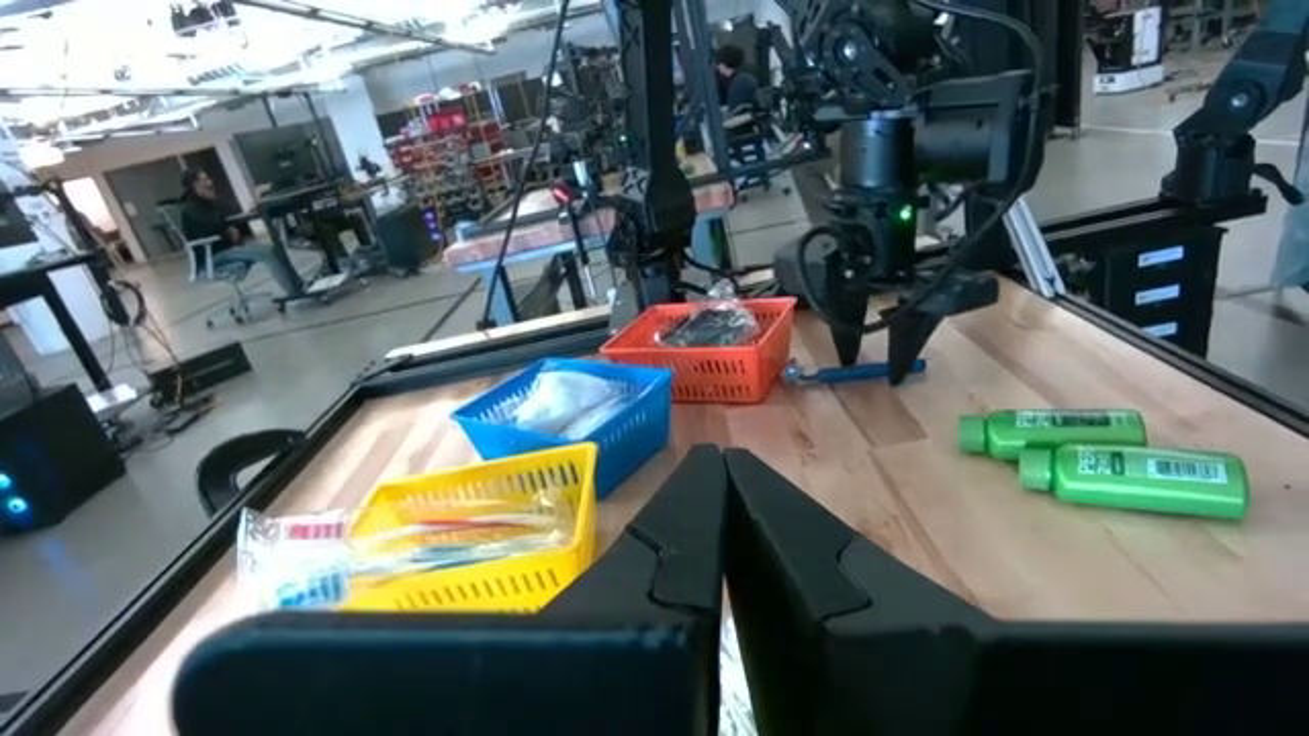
**Question:** Can you estimate how wide the small green tube located at (1148, 479) actually is?
**Answer:** Roughly 0.032 metres.

**Question:** For this image, determine the depth of the small green tube located at (1148, 479).
**Answer:** Roughly 0.337 metres.

**Question:** How far does the yellow tray located at (512, 583) lie from the point of view of this shot?
**Answer:** Roughly 0.348 metres.

